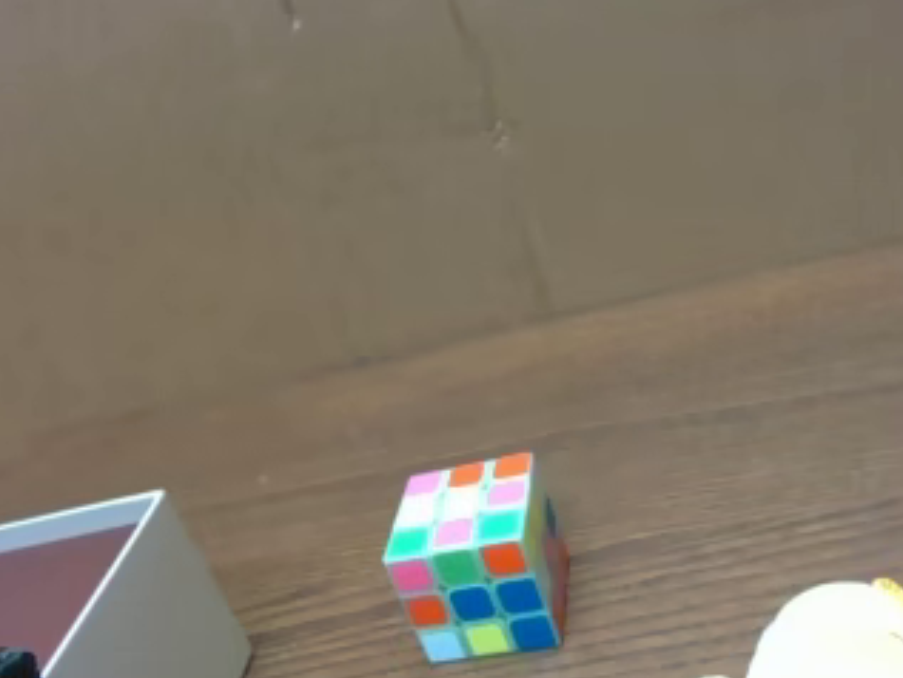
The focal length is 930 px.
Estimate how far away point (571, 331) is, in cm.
60.7
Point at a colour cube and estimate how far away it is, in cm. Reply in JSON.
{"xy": [474, 556], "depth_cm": 34.2}
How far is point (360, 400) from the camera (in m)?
0.616
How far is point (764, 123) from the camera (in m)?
0.551
